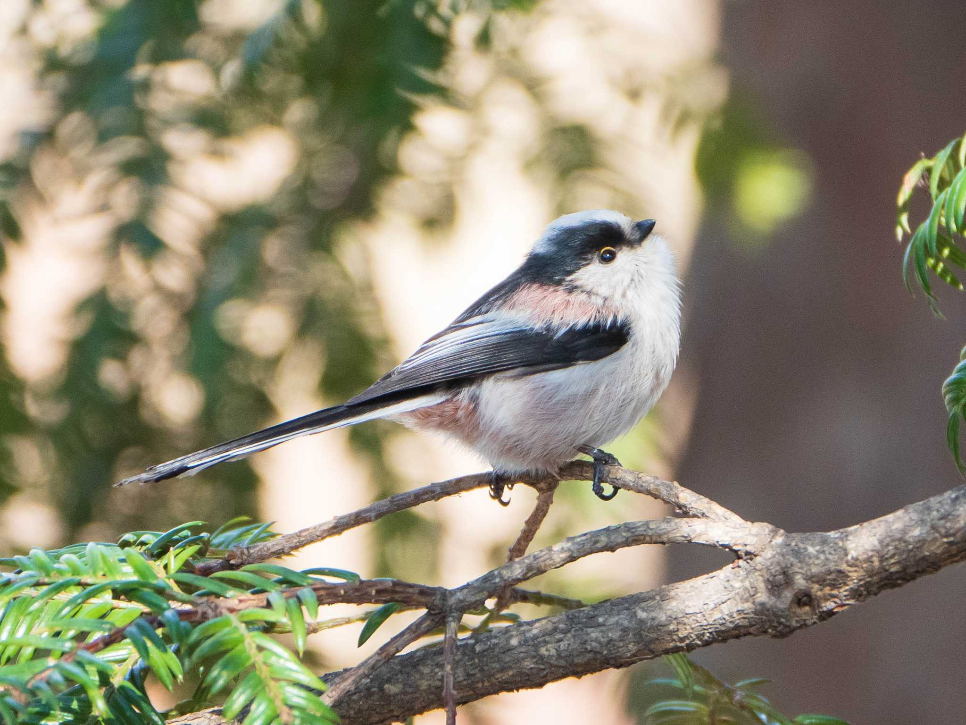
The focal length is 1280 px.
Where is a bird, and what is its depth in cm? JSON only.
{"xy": [526, 359], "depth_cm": 31.4}
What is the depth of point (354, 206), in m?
0.31
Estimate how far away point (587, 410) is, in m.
0.30
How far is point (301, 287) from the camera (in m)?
0.30
